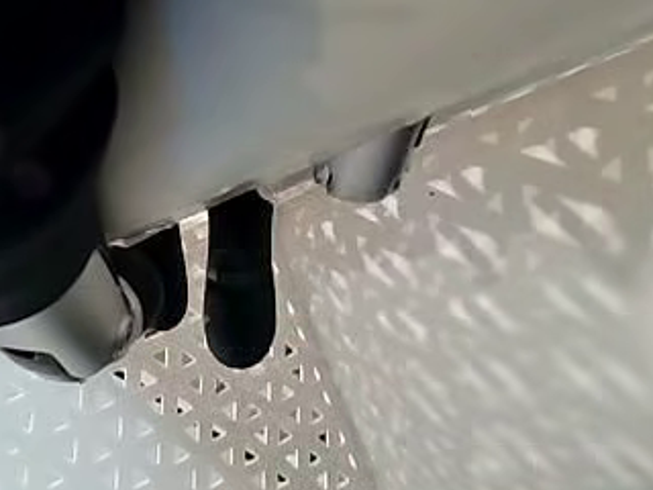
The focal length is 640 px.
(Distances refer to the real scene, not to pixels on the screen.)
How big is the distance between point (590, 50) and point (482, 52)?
0.010 m

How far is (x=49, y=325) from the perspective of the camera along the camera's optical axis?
0.266 feet

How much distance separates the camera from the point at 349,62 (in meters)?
0.071

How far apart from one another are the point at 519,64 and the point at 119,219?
0.172 ft

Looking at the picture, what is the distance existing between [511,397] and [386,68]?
14.8cm

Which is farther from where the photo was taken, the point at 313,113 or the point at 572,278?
the point at 572,278

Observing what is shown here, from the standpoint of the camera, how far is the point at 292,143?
79 mm

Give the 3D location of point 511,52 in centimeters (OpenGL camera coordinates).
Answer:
(1.7, 1.8, -7.0)

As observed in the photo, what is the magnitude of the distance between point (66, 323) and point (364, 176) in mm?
58

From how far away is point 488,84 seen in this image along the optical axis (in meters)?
0.074

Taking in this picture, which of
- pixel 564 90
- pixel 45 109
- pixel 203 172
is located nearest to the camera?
pixel 45 109

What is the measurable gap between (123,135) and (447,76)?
3.8 centimetres

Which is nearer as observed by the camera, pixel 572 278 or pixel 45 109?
pixel 45 109

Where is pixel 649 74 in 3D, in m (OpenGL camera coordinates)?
(0.062, 0.033, -0.149)

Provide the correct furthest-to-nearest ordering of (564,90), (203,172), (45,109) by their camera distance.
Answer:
(564,90), (203,172), (45,109)

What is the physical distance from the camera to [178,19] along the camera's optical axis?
7.0cm

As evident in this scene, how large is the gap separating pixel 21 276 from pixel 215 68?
0.107ft

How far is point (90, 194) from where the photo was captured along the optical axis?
0.073m

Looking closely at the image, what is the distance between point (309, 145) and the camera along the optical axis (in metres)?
0.080

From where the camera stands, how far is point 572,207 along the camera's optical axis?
16.8 cm

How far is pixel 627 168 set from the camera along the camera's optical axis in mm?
159

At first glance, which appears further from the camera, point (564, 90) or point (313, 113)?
point (564, 90)

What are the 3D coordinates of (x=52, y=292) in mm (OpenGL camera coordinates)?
(-35, -6, -77)
